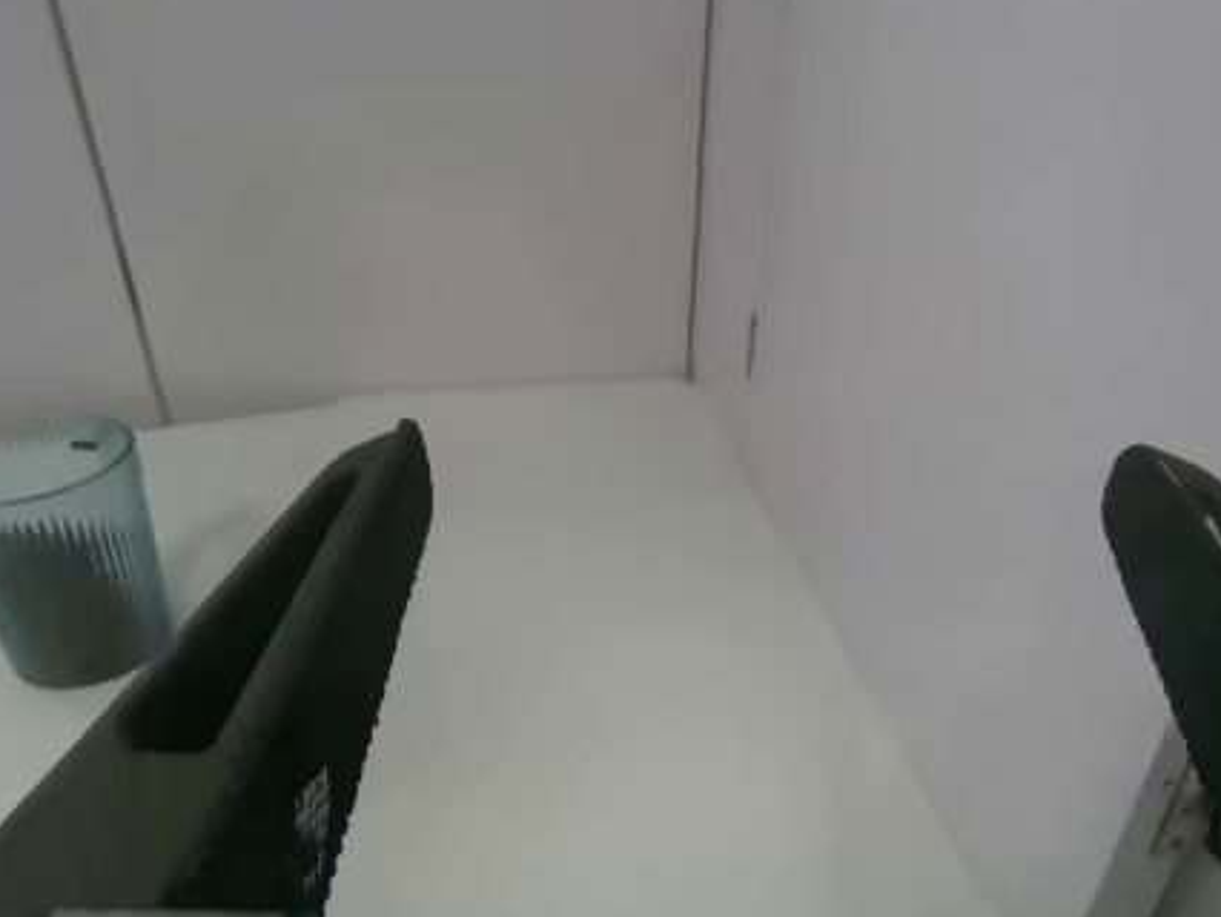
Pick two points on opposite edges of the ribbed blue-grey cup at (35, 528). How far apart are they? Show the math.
True span ≈ 12.7 cm
Endpoints: (16, 432), (67, 685)
Apparent span = √((67 - 16)² + (685 - 432)²) = 258 px
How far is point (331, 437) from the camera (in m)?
0.656
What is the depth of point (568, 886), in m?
0.364
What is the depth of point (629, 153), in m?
0.682
